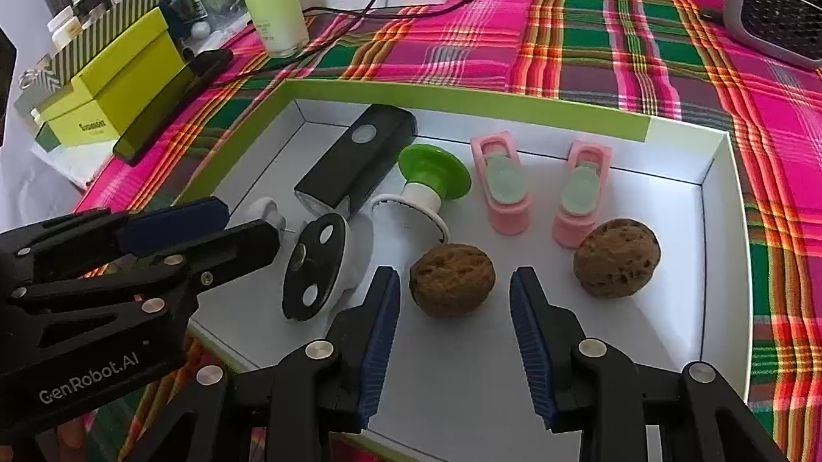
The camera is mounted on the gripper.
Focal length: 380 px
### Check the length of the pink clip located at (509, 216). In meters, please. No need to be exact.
0.05 meters

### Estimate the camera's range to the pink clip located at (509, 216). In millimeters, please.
144 millimeters

